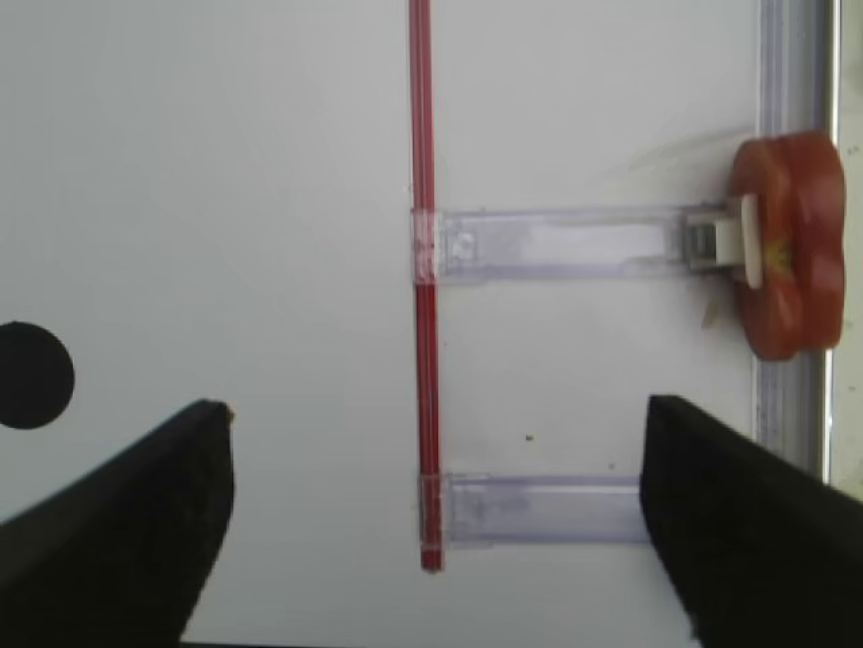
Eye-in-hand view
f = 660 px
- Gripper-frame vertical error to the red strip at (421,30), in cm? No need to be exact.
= 7 up
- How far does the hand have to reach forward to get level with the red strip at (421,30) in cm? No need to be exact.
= 25
